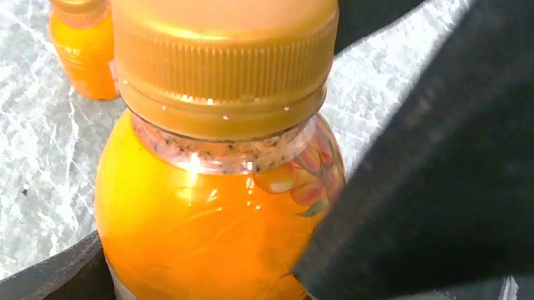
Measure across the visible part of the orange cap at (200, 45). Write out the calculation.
True size: about 3.6 cm
Edges: (115, 45), (333, 45)
Size in the image = 333 - 115 = 218 px
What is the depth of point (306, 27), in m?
0.07
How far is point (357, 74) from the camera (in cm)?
45.9
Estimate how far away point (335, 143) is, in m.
0.10
